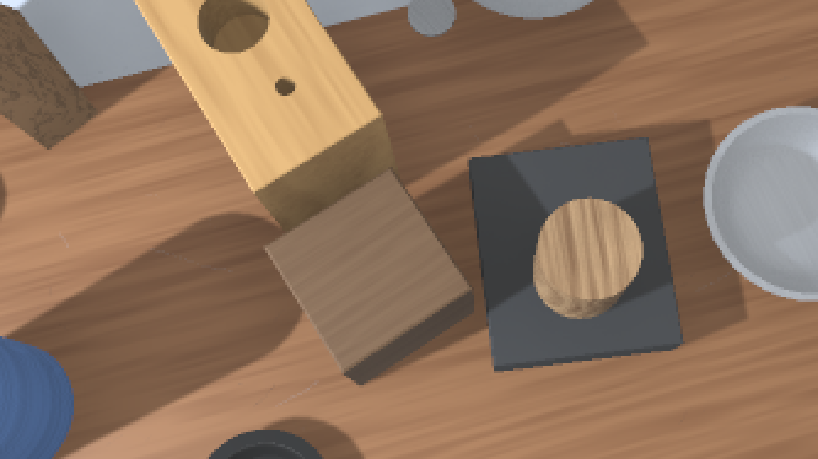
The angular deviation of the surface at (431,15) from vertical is 90 degrees.
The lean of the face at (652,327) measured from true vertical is 90 degrees.
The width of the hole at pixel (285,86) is 0.7 centimeters.
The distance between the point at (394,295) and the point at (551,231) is 5.7 centimeters.
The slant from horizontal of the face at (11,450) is 90 degrees.
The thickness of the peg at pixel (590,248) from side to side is 3.5 centimeters.
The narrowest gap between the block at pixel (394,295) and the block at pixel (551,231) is 0.4 centimeters.
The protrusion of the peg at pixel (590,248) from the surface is 4.0 centimeters.
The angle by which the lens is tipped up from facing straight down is 14 degrees.
